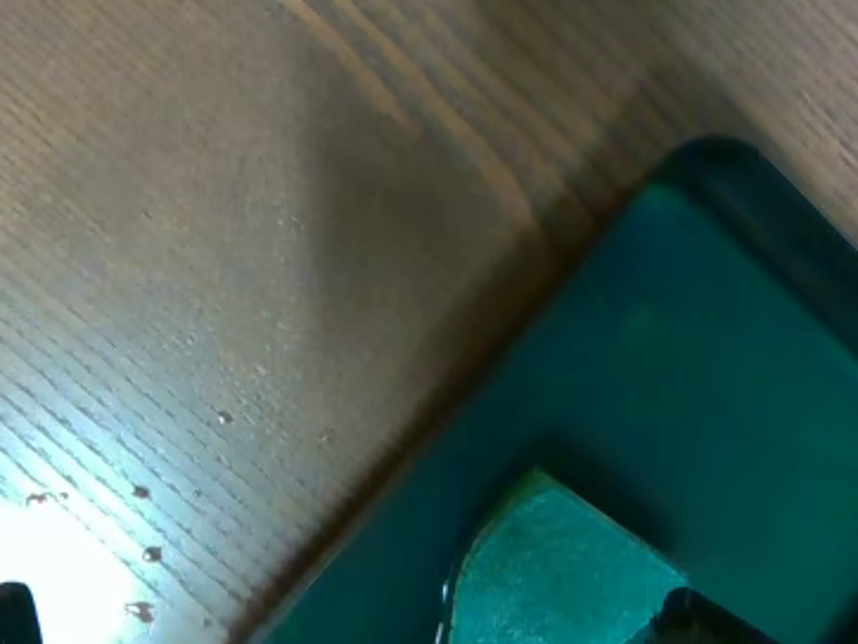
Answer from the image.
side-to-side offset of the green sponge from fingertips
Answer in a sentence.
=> The off-center distance of the green sponge from the gripper centerline is 0.072 m to the right.
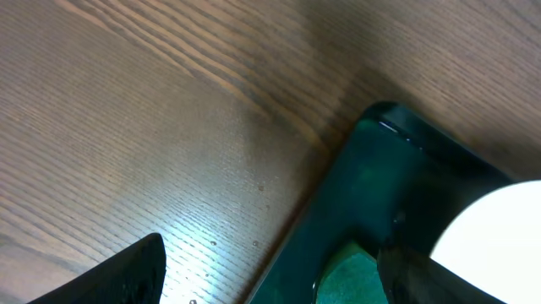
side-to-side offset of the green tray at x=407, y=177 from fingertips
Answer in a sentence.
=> The off-center distance of the green tray from the gripper centerline is 0.124 m to the right.
